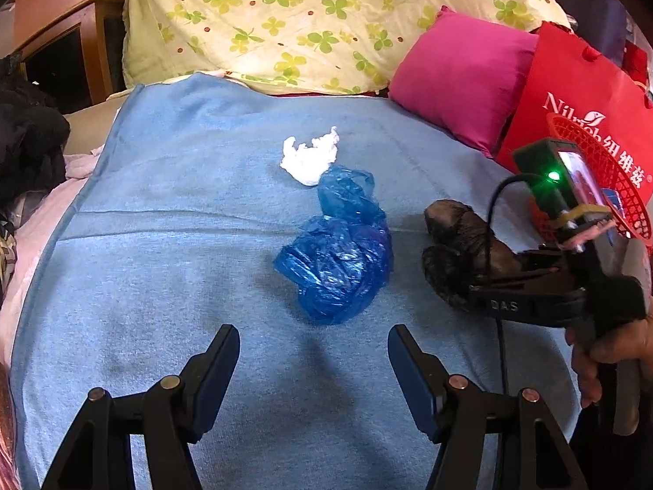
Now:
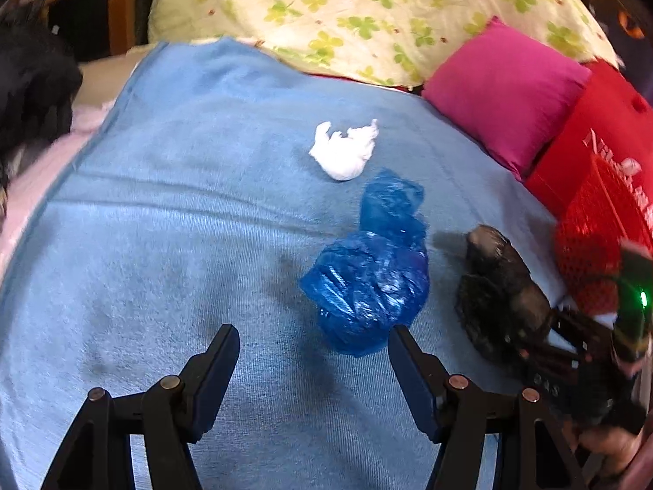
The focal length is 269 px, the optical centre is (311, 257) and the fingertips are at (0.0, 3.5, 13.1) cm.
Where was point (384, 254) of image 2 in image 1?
[340, 230]
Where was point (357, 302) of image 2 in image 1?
[321, 271]
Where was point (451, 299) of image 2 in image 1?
[421, 272]
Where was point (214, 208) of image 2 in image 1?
[204, 225]
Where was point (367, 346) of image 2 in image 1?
[338, 311]
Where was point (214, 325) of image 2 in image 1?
[212, 317]
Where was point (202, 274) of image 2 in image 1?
[198, 279]
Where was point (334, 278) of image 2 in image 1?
[300, 255]
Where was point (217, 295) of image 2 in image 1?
[213, 293]
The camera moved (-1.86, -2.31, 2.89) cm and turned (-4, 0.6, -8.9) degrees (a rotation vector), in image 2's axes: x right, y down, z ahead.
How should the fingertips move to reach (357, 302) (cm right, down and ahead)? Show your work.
Same point in image 1: (321, 271)
Lens distortion: small
Corrected for the turn = (321, 271) rotated by (4, -0.6, 8.9) degrees = (317, 253)
Shift in y = 253 − 302 = -49 px
Pixels from centre = 253 − 257 = -4 px
Depth = (focal length × move down − pixels from centre × move ahead) ÷ shift = (269 × (-2.31) − (-4) × 2.89) ÷ (-49) = (-621.39 − (-11.56)) ÷ (-49) = -609.83 ÷ (-49) = 12.4 cm
Right of the camera = (x − centre x) × depth ÷ focal length = (357 − 311) × 12.4 ÷ 269 = 2.1 cm
Down from the camera = (y − centre y) × depth ÷ focal length = (302 − 257) × 12.4 ÷ 269 = 2.1 cm
From the fingertips = (right, down, depth) − fingertips = (2.1, 2.1, 12.4) − (0.0, 3.5, 13.1) = (2.1, -1.4, -0.7) cm
Between the fingers? maybe
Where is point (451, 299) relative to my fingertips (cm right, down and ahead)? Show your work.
Same point in image 1: (421, 272)
Lens distortion: too large to triangulate
Depth ≈ 19.8 cm
Right of the camera ≈ 11.5 cm
Down from the camera ≈ 3.4 cm
From the fingertips = (right, down, depth) − fingertips = (11.5, 3.4, 19.8) − (0.0, 3.5, 13.1) = (11.5, -0.1, 6.7) cm
Between the fingers? no
